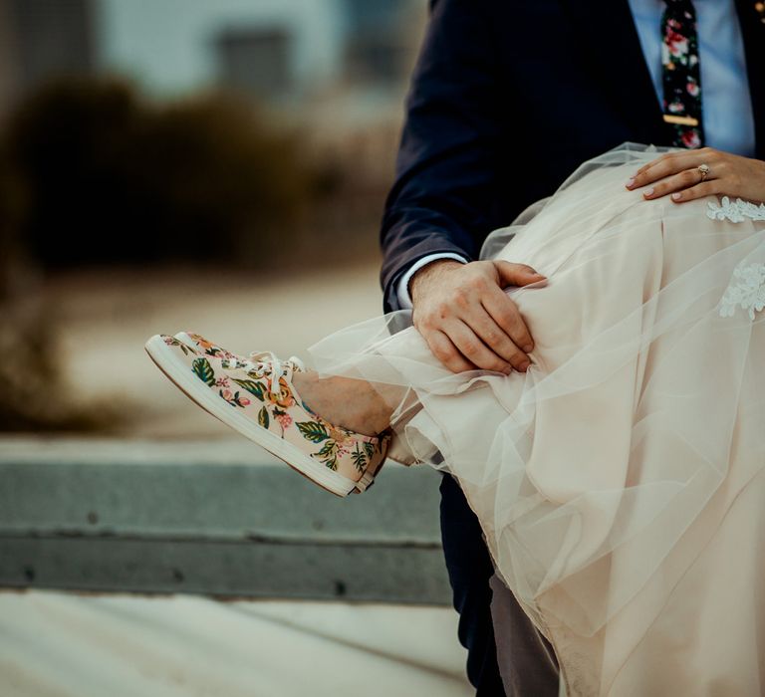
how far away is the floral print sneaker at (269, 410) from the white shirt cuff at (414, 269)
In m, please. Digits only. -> 0.2
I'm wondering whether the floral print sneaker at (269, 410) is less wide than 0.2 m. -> yes
